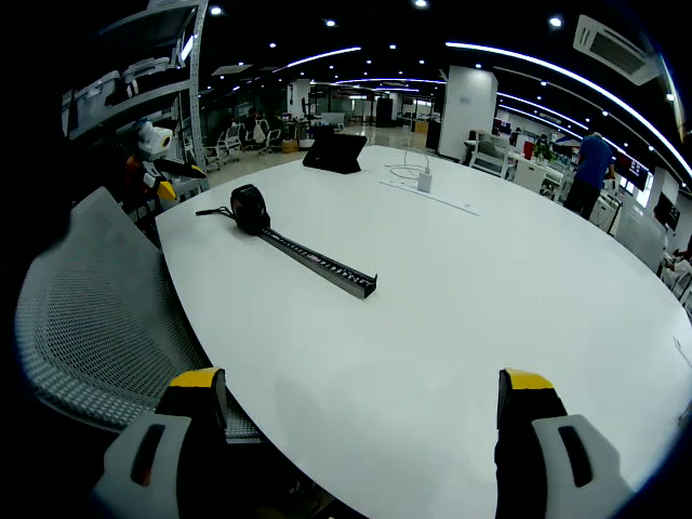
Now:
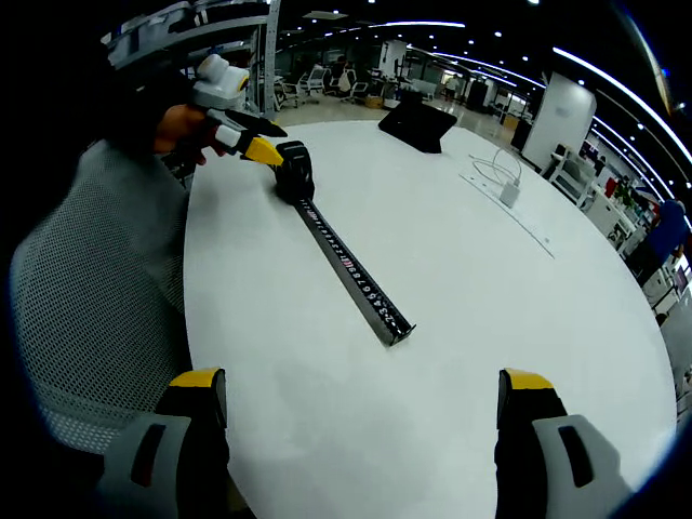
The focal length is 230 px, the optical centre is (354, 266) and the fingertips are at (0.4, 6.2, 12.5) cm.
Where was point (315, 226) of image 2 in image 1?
[281, 244]
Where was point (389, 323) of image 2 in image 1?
[359, 282]
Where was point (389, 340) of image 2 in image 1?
[363, 294]
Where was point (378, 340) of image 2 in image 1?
[354, 298]
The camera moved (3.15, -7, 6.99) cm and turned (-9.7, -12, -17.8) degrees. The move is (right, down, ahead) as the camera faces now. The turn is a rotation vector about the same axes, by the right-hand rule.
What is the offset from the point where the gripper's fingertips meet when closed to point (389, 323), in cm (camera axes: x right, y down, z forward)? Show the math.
Match in image 1: (359, 282)
Lens distortion: small
Without the rotation = (359, 282) rotated by (9.7, 12, 17.8) degrees = (408, 252)
Disparity in y = 252 - 323 = -71 px
Pixels from centre = 252 - 266 = -14 px
Depth = (focal length * move down - pixels from centre * move ahead) / disparity = (230 * (-7) - (-14) * 6.99) / (-71) = (-1610 - (-97.86)) / (-71) = -1512.14 / (-71) = 21.3 cm
Right of the camera ≈ 3.4 cm
Down from the camera ≈ 5.5 cm
From the fingertips = (right, down, depth) - fingertips = (3.4, 5.5, 21.3) - (0.4, 6.2, 12.5) = (3.0, -0.7, 8.8) cm
If I closed now, would that point be between the fingertips? no
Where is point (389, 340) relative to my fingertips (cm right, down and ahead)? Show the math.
Match in image 1: (363, 294)
Lens distortion: small
Without the rotation = (363, 294) rotated by (9.7, 12, 17.8) degrees = (408, 265)
Disparity in y = 265 - 340 = -75 px
Pixels from centre = 265 - 266 = -1 px
Depth = (focal length * move down - pixels from centre * move ahead) / disparity = (230 * (-7) - (-1) * 6.99) / (-75) = (-1610 - (-6.99)) / (-75) = -1603.01 / (-75) = 21.4 cm
Right of the camera ≈ 3.4 cm
Down from the camera ≈ 7.2 cm
From the fingertips = (right, down, depth) - fingertips = (3.4, 7.2, 21.4) - (0.4, 6.2, 12.5) = (3.0, 1.0, 8.9) cm
If I closed now, would that point be between the fingertips? no
